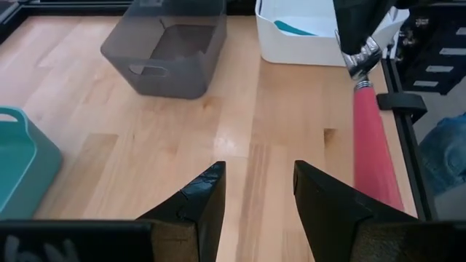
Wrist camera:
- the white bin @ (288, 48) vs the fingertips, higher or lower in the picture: higher
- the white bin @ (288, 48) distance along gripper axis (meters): 0.274
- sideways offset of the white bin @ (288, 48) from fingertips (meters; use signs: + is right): +0.068
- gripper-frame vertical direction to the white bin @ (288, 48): up
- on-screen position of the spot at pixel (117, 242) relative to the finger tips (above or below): below
